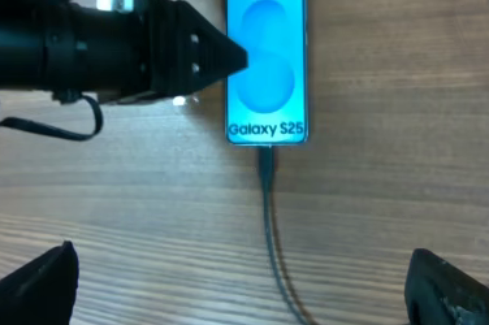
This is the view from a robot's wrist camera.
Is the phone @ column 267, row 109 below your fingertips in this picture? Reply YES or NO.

NO

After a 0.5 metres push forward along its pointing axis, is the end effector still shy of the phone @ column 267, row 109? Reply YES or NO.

NO

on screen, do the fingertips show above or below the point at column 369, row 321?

above

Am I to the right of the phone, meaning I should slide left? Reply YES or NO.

NO

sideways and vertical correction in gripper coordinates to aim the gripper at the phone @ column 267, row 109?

right 0.019 metres, down 0.070 metres

